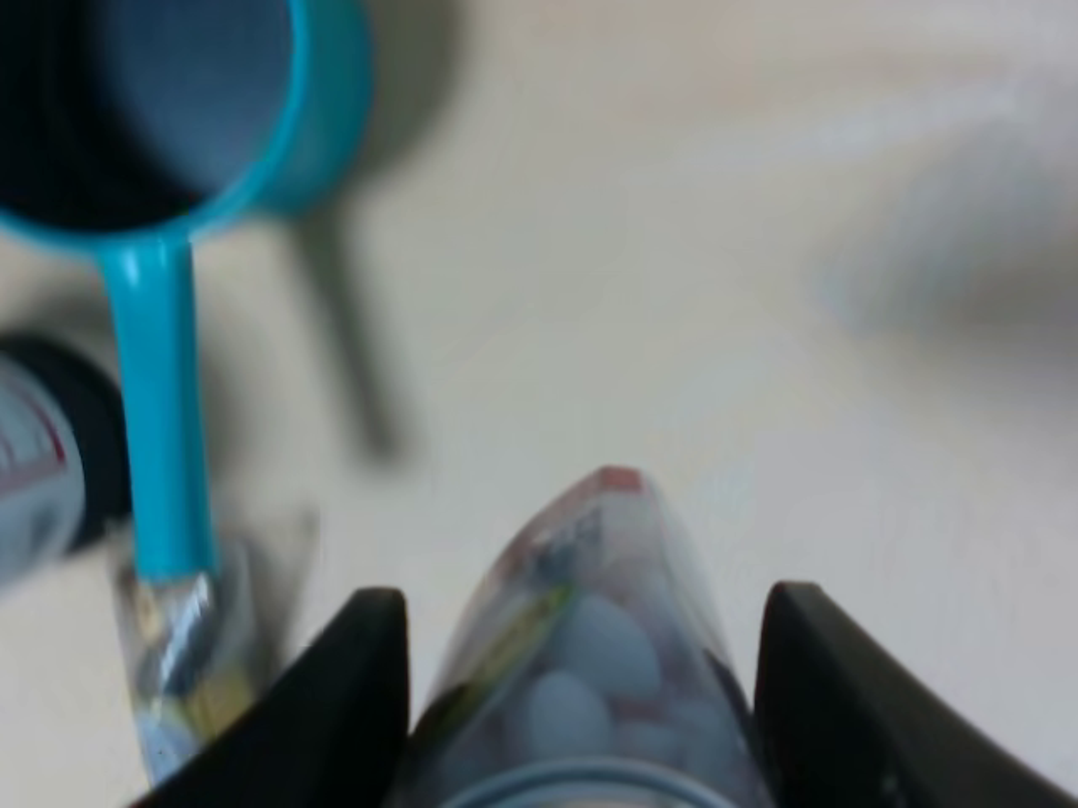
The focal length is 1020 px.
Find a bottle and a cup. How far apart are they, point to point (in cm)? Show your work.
Bottle: at (64, 478), depth ≈ 29.2 cm
Cup: at (165, 118), depth ≈ 29.8 cm
Offset in the image plane ≈ 10.7 cm
Depth offset = 29.8 - 29.2 = 0.6 cm
Straight-line distance = √(offset in the image plane² + depth offset²) = √(10.7² + 0.6²) = 10.7 cm
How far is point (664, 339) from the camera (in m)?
0.292
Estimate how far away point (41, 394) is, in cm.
29.0
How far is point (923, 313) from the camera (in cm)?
28.3
